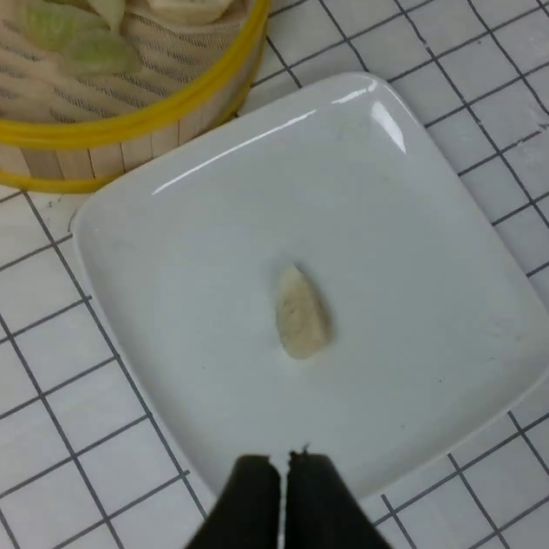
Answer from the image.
Would pulling the steamer basket located at [46, 132] to the right bring it closer to the centre of the photo?
=> yes
Which half of the photo would you search to find the steamer basket located at [46, 132], left or right?
=> left
